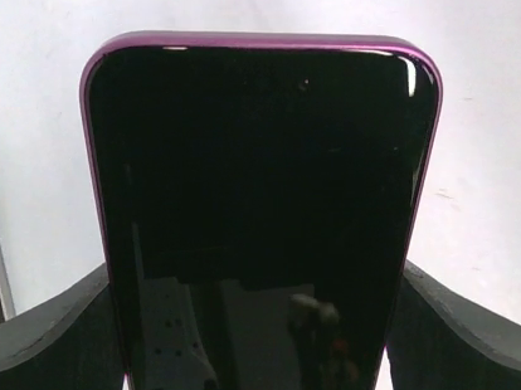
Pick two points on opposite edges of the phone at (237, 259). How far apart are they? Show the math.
Actual span ≈ 6.8 cm
Opposite edges: (106, 257), (404, 263)
Apparent span = √((404 - 106)² + (263 - 257)²) = 298 px
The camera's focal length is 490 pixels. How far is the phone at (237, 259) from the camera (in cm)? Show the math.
Depth = focal length · actual span / apparent span = 490 · 6.8 / 298 = 11.2 cm
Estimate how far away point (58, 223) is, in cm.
28.5
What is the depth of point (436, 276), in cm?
27.0
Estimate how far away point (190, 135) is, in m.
0.095
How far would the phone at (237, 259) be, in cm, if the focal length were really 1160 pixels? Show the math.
Depth = focal length · actual span / apparent span = 1160 · 6.8 / 298 = 26.5 cm
